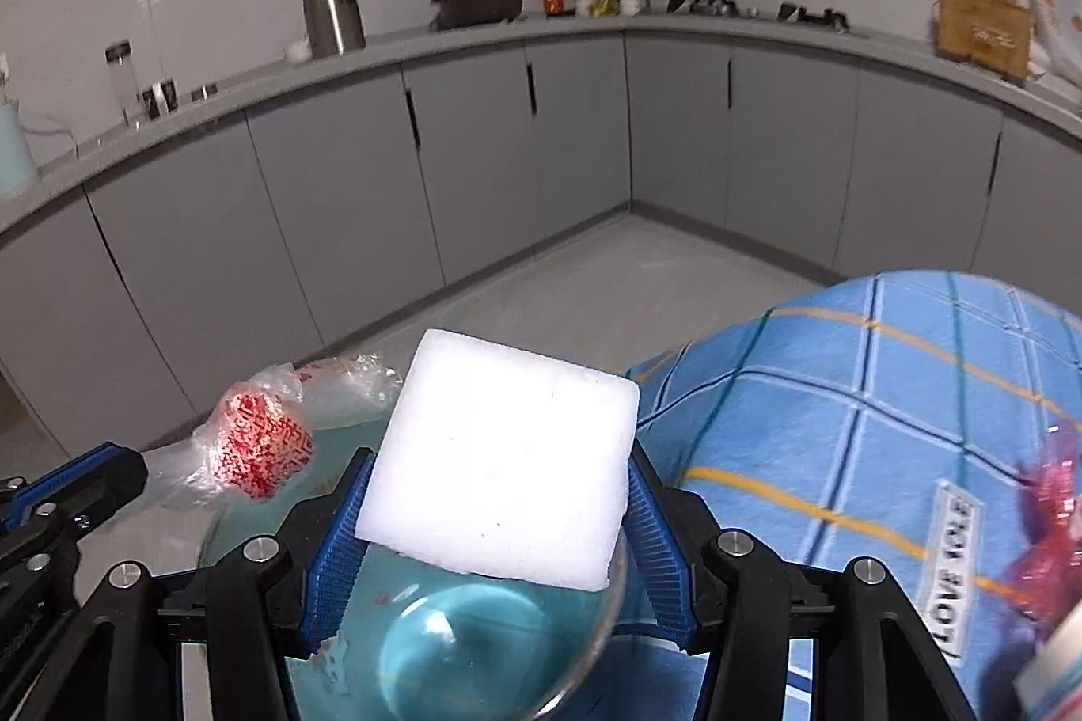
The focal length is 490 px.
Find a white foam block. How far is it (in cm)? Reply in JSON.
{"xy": [504, 452], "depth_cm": 10.7}
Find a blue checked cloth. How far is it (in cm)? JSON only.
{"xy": [816, 423], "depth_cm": 21.0}
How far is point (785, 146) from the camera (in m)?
1.168
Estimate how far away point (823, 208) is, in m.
1.157
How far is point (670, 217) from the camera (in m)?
1.673
